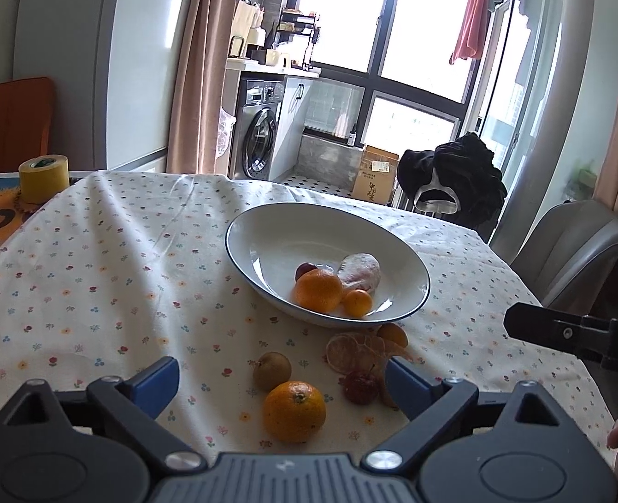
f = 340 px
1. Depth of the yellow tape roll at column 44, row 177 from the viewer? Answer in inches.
Measured from the camera, the yellow tape roll at column 44, row 177 is 14.3 in away.
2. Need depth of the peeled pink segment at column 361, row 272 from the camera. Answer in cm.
The camera sees the peeled pink segment at column 361, row 272 at a depth of 33.8 cm.
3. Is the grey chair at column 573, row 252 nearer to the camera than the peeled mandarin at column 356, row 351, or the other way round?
When the peeled mandarin at column 356, row 351 and the grey chair at column 573, row 252 are compared by distance to the camera, the closer is the peeled mandarin.
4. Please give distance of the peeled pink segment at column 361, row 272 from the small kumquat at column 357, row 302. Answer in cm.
The estimated distance from the small kumquat at column 357, row 302 to the peeled pink segment at column 361, row 272 is 4.9 cm.
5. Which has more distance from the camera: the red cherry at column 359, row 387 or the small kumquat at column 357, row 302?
In this photo, of the small kumquat at column 357, row 302 and the red cherry at column 359, row 387, the more distant one is the small kumquat.
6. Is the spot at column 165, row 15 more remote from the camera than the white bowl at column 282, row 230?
Yep.
